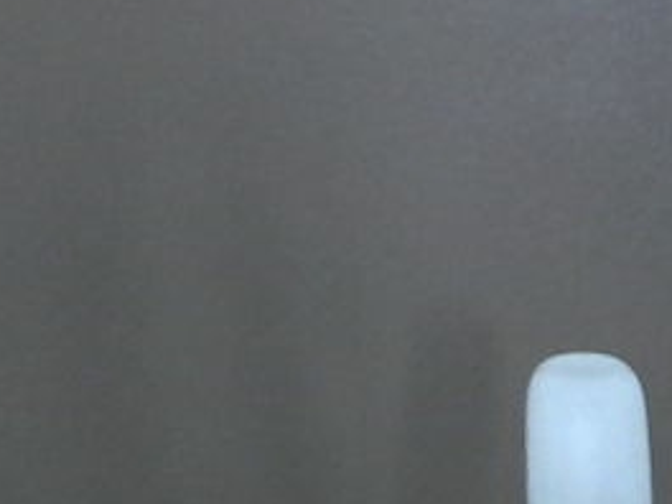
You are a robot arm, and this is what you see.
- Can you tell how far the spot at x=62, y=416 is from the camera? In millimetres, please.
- 262 millimetres
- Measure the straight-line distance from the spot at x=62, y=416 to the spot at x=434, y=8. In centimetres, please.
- 12.4 centimetres
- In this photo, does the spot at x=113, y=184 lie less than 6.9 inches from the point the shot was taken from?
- No
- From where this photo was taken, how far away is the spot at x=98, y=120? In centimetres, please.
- 28.5 centimetres
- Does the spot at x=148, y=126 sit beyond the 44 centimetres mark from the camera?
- No
